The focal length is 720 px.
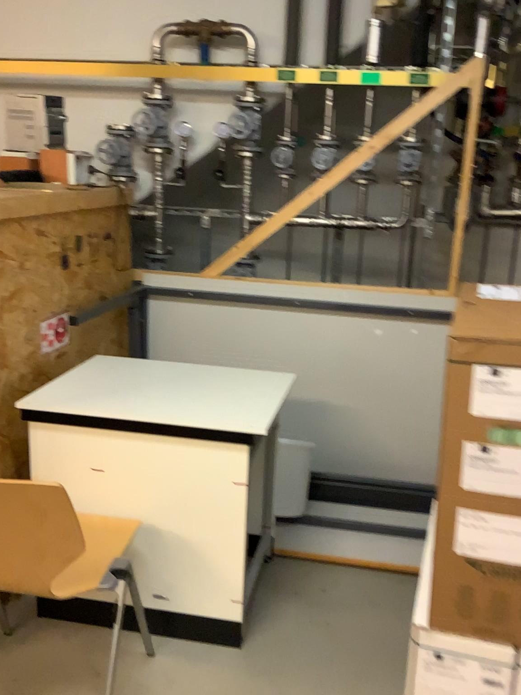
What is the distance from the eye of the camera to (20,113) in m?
4.02

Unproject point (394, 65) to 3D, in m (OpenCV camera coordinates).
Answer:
(0.82, -1.73, 4.43)

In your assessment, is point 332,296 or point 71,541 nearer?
point 71,541

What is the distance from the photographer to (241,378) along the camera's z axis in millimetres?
2675

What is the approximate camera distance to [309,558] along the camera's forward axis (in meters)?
2.85

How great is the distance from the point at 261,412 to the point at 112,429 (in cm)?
47

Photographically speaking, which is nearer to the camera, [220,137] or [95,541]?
[95,541]

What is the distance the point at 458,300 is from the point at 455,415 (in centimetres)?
37

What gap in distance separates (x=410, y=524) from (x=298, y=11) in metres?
2.51

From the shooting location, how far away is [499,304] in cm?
160

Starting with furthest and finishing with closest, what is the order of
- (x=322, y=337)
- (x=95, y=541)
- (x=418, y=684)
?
(x=322, y=337) > (x=95, y=541) > (x=418, y=684)

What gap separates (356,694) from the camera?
2.15 meters

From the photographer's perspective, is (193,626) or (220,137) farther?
(220,137)

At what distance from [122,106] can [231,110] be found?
612 mm

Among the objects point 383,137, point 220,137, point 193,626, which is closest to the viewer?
point 193,626

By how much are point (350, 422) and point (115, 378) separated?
48.8 inches

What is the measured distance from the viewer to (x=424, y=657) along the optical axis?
4.99ft

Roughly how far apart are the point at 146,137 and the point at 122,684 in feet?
8.74

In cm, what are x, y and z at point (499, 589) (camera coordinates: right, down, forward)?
(47, 48, 142)

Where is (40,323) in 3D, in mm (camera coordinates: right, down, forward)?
(-767, -82, 2543)

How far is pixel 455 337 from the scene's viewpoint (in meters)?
1.40

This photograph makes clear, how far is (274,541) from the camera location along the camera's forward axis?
2.91m

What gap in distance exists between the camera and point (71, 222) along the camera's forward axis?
2711mm
